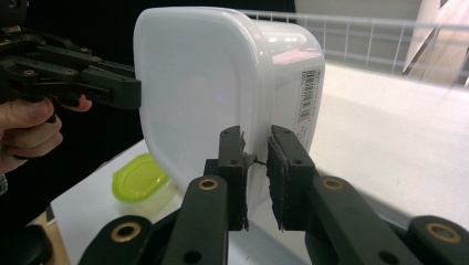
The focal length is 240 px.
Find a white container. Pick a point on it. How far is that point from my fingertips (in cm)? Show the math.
Where the fingertips would meet: at (253, 146), depth ~ 11.2 cm
White container: at (230, 69), depth ~ 11.1 cm
Ahead = object depth - fingertip depth = 11.1 - 11.2 = -0.1 cm
Right of the fingertips ~ -1.0 cm
Down from the fingertips ~ -3.6 cm
Straight-line distance = sqrt(ahead**2 + right**2 + down**2) = sqrt((-0.1)**2 + (-1.0)**2 + (-3.6)**2) = 3.7 cm
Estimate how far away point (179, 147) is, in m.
0.193
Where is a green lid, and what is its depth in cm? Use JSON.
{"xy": [141, 178], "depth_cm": 41.8}
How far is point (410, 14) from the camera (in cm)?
135.5
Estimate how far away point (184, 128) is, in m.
0.179
